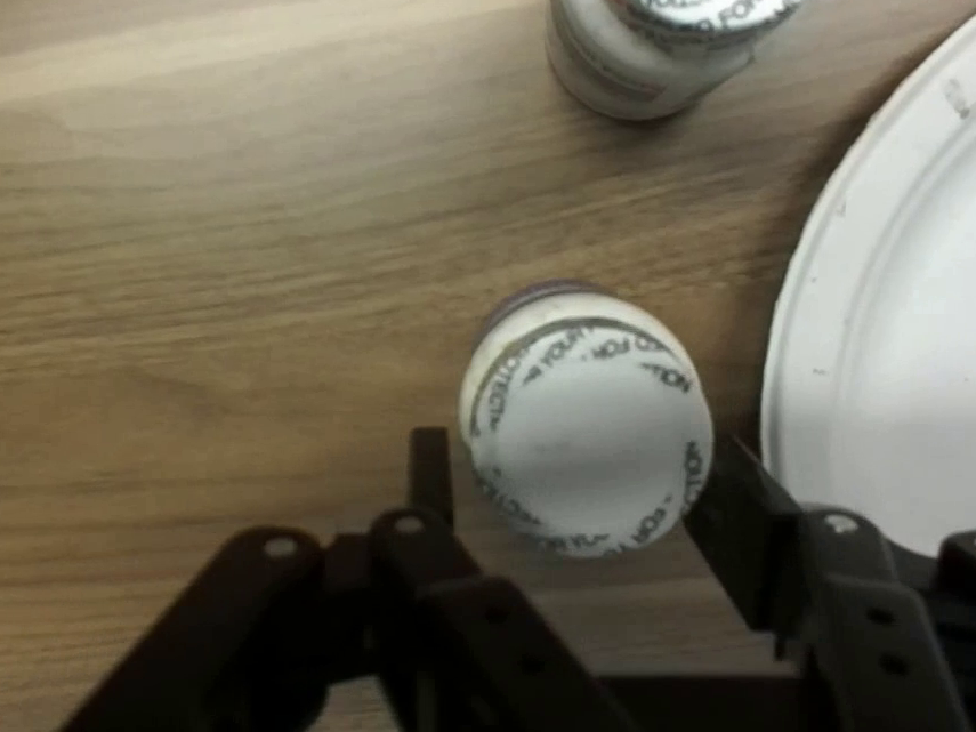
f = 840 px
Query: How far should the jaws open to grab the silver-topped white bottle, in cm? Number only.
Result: 4.6
